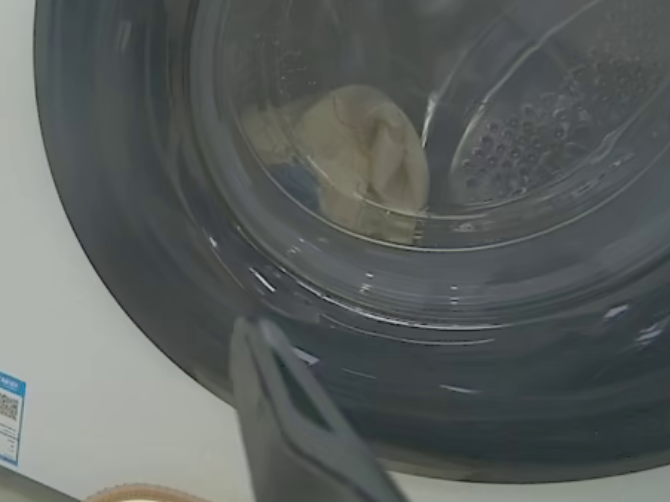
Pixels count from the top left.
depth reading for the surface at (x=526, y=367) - 480mm.
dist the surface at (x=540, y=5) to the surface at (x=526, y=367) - 207mm.
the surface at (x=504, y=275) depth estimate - 510mm.
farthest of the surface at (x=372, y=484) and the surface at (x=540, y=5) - The surface at (x=540, y=5).
